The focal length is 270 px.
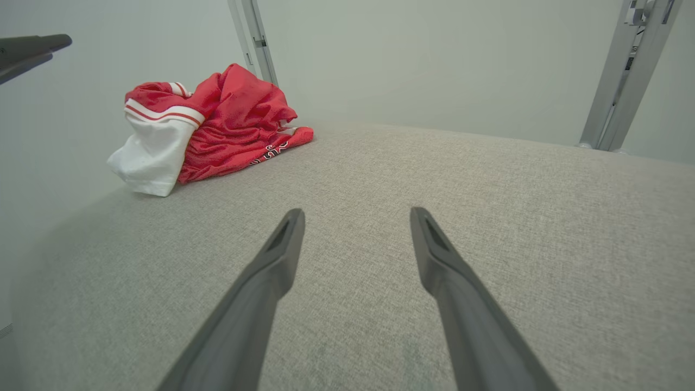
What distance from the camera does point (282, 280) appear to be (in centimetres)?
8.3

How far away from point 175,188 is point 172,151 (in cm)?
5.4

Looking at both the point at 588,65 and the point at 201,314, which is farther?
the point at 588,65

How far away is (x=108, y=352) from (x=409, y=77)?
0.77 m

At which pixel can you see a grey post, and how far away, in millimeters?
(625, 70), 464 millimeters

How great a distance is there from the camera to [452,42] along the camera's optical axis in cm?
61.6

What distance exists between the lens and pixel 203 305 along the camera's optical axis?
0.612 ft

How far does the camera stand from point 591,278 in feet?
0.50

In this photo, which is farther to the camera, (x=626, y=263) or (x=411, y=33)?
(x=411, y=33)

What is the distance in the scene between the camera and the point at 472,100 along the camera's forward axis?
0.66m

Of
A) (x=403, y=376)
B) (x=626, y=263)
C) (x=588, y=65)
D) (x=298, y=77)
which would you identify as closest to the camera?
(x=403, y=376)

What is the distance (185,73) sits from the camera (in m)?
0.74

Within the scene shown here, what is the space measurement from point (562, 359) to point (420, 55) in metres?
0.70

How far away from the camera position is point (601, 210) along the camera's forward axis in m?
0.20

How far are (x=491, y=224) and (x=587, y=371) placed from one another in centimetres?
10.2

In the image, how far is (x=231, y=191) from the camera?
0.30 meters

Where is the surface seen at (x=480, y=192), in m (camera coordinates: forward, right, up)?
(0.235, 0.117, 0.003)

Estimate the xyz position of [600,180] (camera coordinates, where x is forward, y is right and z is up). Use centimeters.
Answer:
(23.1, 22.5, 1.3)
